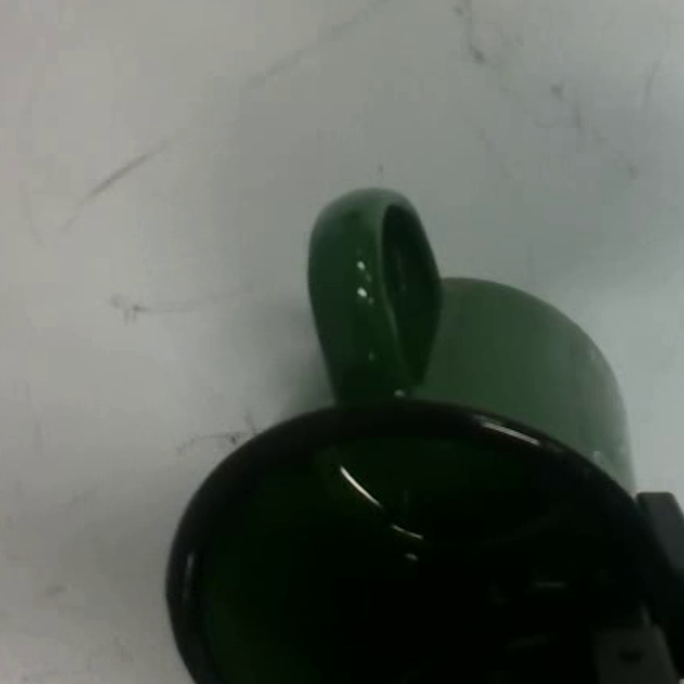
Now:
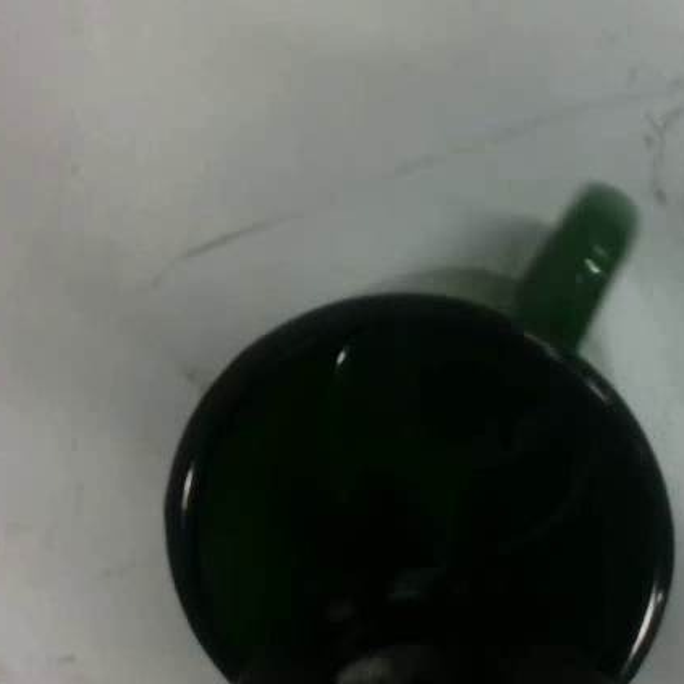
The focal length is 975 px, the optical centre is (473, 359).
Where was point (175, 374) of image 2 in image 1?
[103, 303]
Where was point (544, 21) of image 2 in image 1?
out of view
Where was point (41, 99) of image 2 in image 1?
out of view
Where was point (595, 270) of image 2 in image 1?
moved
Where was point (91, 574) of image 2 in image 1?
[63, 504]
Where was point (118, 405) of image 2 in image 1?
[60, 341]
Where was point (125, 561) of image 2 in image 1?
[91, 485]
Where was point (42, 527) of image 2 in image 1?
[14, 469]
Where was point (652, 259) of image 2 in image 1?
[485, 113]
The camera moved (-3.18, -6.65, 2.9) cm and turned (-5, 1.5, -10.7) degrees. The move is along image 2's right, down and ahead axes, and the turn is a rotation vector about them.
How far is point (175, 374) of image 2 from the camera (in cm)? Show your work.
In image 1: (103, 303)
Lens distortion: small
Corrected for the turn = (103, 303) rotated by (5, -1.5, 10.7) degrees = (94, 144)
Disparity in y = 144 - 374 = -230 px
Pixels from centre = 144 - 359 = -215 px
Depth = (focal length * move down - pixels from centre * move ahead) / disparity = (975 * (-6.65) - (-215) * 2.9) / (-230) = (-6483.75 - (-623.5)) / (-230) = -5860.25 / (-230) = 25.5 cm
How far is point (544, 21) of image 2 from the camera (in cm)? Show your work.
In image 1: out of view, so can't triangulate
Depth by eye ~ 22.4 cm
